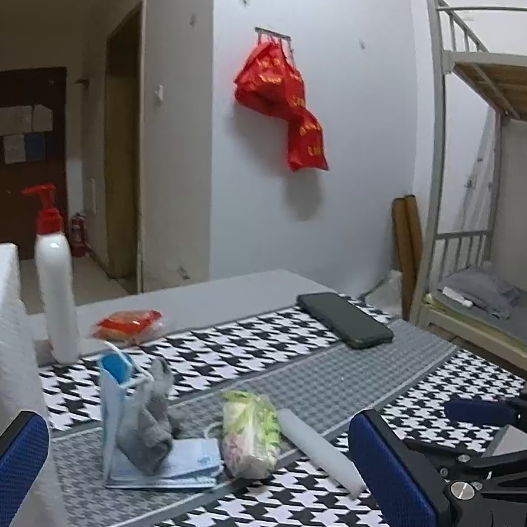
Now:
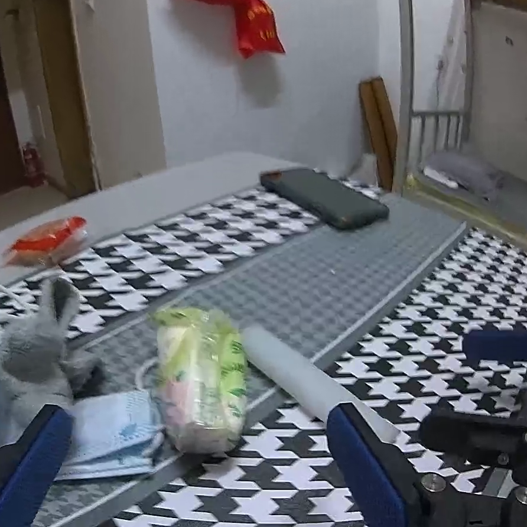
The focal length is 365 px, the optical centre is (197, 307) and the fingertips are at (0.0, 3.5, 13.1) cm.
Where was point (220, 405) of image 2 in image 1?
[264, 449]
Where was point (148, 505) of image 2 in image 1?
[210, 507]
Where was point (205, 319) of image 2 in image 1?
[257, 400]
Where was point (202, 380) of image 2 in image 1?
[255, 434]
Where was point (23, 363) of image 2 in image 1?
[154, 408]
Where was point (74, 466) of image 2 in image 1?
[162, 479]
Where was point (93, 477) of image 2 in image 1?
[174, 487]
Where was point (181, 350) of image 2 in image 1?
[242, 416]
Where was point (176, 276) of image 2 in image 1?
[231, 369]
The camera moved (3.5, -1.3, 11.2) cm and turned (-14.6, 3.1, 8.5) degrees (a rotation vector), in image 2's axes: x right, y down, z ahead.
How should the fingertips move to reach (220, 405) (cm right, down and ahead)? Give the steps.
In image 1: (264, 449)
Lens distortion: too large to triangulate
Depth ≈ 15.4 cm
Right of the camera ≈ 1.0 cm
Down from the camera ≈ 4.3 cm
From the fingertips = (right, down, depth) − fingertips = (1.0, 4.3, 15.4) − (0.0, 3.5, 13.1) = (1.0, 0.8, 2.3) cm
Between the fingers? no
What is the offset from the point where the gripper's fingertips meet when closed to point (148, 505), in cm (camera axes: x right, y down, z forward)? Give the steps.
In image 1: (210, 507)
Lens distortion: large, but it mostly cancels out here
Without the rotation = (210, 507) rotated by (14.6, -3.1, -8.5) degrees = (210, 397)
Disparity in y = 397 − 505 = -108 px
Pixels from centre = 397 − 307 = 90 px
Depth = (focal length × move down − pixels from centre × move ahead) ÷ disparity = (365 × (-1.3) − 90 × 11.2) ÷ (-108) = (-474.5 − 1008) ÷ (-108) = -1482.5 ÷ (-108) = 13.7 cm
Right of the camera ≈ -2.1 cm
Down from the camera ≈ 8.4 cm
From the fingertips = (right, down, depth) − fingertips = (-2.1, 8.4, 13.7) − (0.0, 3.5, 13.1) = (-2.1, 4.9, 0.6) cm
Between the fingers? no
